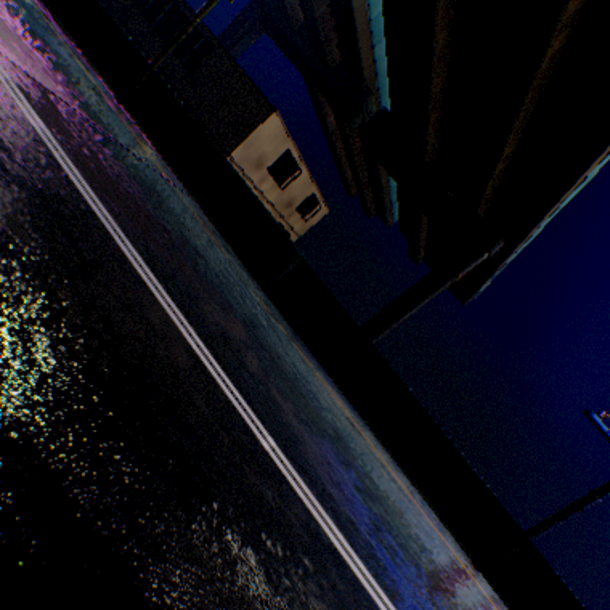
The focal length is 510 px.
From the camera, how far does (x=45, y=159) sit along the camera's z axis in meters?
5.86

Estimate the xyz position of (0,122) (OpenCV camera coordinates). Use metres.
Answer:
(-3.26, -1.91, 5.44)

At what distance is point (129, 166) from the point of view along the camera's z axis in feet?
32.2

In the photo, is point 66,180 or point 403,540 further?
point 403,540

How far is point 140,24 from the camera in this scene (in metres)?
27.6

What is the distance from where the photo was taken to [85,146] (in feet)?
26.1

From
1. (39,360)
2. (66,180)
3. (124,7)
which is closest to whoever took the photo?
(39,360)

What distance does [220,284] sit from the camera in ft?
30.8

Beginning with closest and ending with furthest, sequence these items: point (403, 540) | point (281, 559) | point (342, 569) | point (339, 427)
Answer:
1. point (281, 559)
2. point (342, 569)
3. point (403, 540)
4. point (339, 427)

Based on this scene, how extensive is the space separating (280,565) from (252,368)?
12.0 feet

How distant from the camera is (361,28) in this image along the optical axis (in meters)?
43.1

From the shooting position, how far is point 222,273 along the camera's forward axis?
405 inches

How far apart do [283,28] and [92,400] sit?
5631cm

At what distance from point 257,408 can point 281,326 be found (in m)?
5.99

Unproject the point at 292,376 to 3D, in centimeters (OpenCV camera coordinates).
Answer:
(-25, 134, 919)

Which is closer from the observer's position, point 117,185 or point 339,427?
point 117,185

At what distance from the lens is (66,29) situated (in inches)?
623

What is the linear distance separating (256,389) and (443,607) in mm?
4098

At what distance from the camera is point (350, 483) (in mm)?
7367

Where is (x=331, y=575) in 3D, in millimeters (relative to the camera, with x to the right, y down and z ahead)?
(239, 2491, 4471)

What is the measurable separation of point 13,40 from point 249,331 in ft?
20.7

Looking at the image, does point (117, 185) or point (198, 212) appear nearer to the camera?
point (117, 185)

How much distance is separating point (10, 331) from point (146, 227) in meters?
4.95
